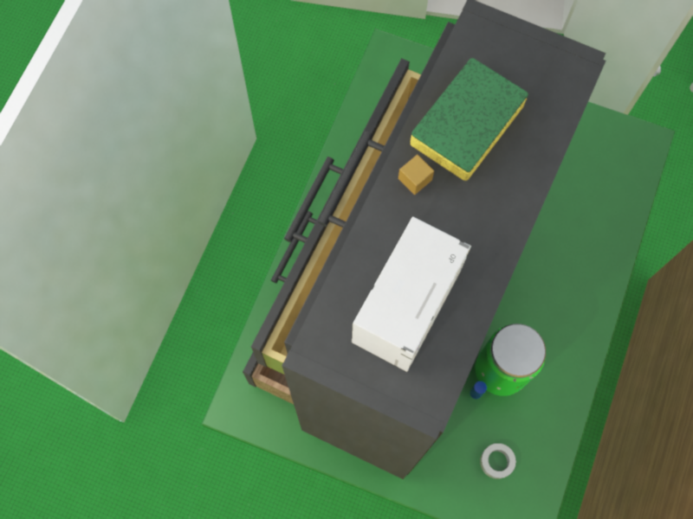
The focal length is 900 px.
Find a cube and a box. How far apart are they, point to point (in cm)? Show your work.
Cube: pixel (416, 174), depth ≈ 93.1 cm
Box: pixel (409, 293), depth ≈ 83.4 cm
Difference in the image plane ≈ 12.1 cm
Depth difference = 93.1 − 83.4 = 9.7 cm
Straight-line distance = √(difference in the image plane² + depth difference²) = √(12.1² + 9.7²) = 15.5 cm
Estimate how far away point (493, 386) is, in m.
1.327
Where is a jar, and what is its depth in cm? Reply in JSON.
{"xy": [510, 359], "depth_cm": 124.7}
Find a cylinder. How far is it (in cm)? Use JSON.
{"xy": [478, 390], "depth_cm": 132.6}
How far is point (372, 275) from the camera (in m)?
0.923
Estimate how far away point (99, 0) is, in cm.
120.7
